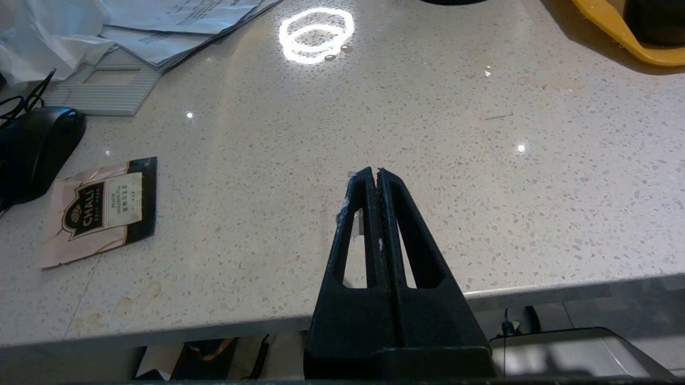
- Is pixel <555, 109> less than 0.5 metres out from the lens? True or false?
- True.
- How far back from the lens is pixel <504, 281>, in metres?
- The camera is 0.229 metres from pixel <504, 281>.
